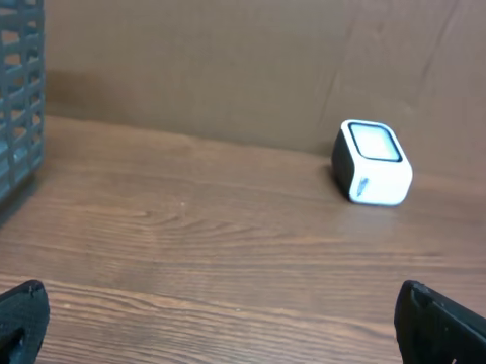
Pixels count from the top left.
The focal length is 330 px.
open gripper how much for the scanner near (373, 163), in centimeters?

That'd be about 12.0 centimeters.

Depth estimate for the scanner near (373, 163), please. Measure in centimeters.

I'd estimate 46.6 centimeters.

